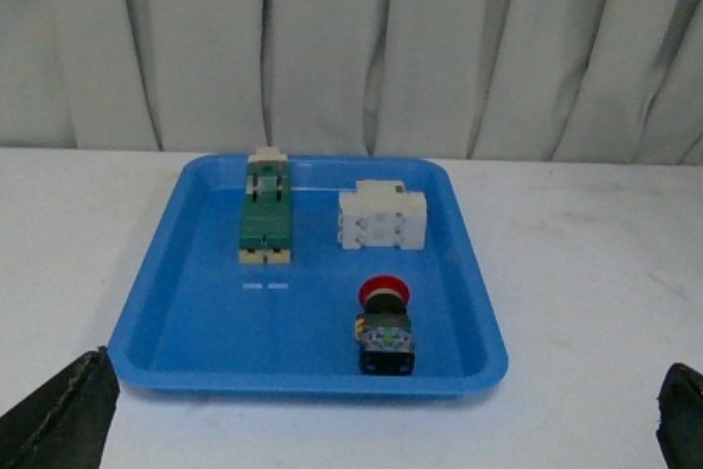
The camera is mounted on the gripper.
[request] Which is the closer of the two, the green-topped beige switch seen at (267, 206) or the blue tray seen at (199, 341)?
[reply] The blue tray, by the look of it.
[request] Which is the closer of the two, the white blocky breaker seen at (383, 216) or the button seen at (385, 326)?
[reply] The button, by the look of it.
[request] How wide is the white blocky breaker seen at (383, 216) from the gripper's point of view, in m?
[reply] Approximately 0.076 metres.
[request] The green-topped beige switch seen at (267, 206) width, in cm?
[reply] It's about 4.2 centimetres across.
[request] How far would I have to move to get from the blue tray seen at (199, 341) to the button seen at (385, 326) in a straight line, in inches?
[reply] About 5.4 inches.
